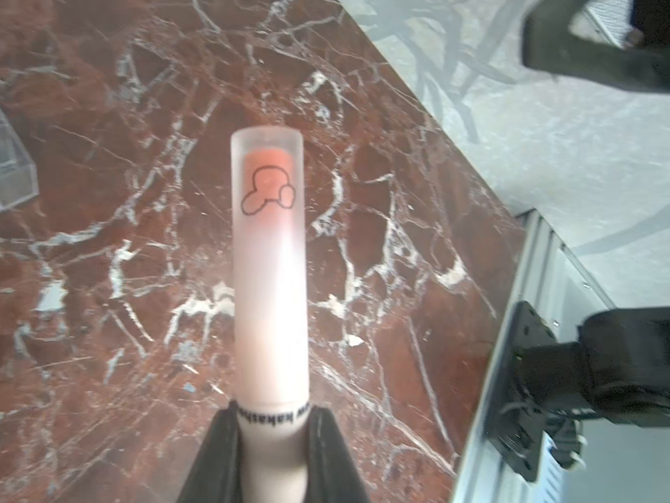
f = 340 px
<question>How do pixel column 175, row 23 and pixel column 225, row 395 compare, which is closer to the camera?</question>
<answer>That's pixel column 225, row 395.</answer>
<question>How do pixel column 642, row 23 and pixel column 106, row 137 compare, which is closer to the camera?</question>
<answer>That's pixel column 642, row 23.</answer>
<question>How do pixel column 147, row 249 and pixel column 605, row 482 compare, which is closer to the camera?</question>
<answer>That's pixel column 147, row 249.</answer>
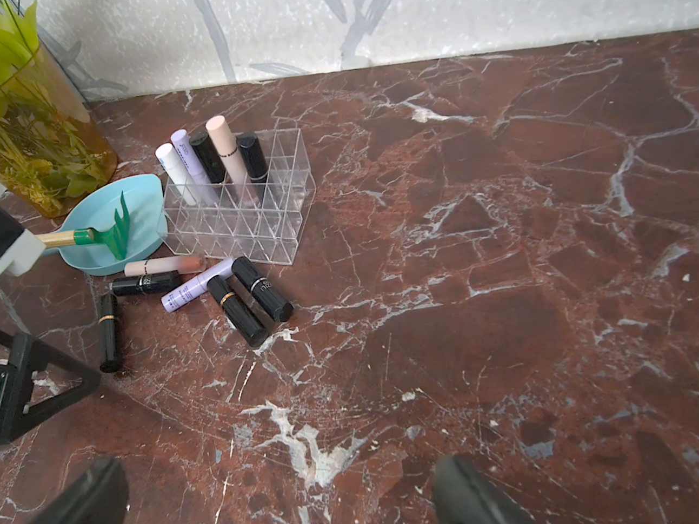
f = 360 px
<question>How do pixel column 355, row 402 and pixel column 430, row 67 compare, which is closer to the camera?</question>
<answer>That's pixel column 355, row 402.</answer>
<question>How do pixel column 696, row 47 and pixel column 250, row 46 compare, which is closer to the camera?</question>
<answer>That's pixel column 696, row 47.</answer>
<question>How do pixel column 195, row 499 and pixel column 67, row 131 compare, which is closer to the camera?</question>
<answer>That's pixel column 195, row 499.</answer>
